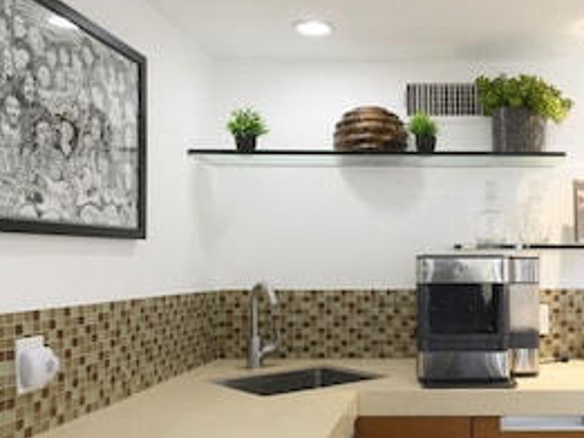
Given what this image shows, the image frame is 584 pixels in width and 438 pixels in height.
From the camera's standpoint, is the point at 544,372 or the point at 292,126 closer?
the point at 544,372

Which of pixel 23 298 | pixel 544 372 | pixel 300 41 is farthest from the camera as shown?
pixel 300 41

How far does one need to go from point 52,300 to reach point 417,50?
1599mm

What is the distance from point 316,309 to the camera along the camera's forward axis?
2611 millimetres

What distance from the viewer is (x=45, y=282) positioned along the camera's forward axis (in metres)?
1.71

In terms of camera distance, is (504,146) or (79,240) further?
(504,146)

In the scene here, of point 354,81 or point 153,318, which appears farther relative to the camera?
point 354,81

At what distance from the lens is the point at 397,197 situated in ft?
8.46

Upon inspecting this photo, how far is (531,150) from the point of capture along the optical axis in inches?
87.8

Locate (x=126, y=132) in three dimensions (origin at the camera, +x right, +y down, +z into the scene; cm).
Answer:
(-47, -25, 208)

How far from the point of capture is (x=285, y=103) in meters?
2.74

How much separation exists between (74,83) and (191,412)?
0.93m

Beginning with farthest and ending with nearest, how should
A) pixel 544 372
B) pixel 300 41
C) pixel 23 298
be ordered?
pixel 300 41 > pixel 544 372 > pixel 23 298

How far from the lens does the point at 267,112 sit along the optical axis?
2.75 meters

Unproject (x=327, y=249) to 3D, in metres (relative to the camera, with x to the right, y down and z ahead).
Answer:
(0.17, 0.13, 2.64)

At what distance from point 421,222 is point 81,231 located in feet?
4.31

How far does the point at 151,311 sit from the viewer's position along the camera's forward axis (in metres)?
2.18

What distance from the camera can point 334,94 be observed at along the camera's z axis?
2.68 metres

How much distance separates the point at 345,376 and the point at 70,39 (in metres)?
1.43

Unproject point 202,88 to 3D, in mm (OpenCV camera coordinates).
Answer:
(-326, -526, 2718)

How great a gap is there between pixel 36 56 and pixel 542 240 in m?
1.81

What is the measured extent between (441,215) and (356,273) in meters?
0.44

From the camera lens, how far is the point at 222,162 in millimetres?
2717
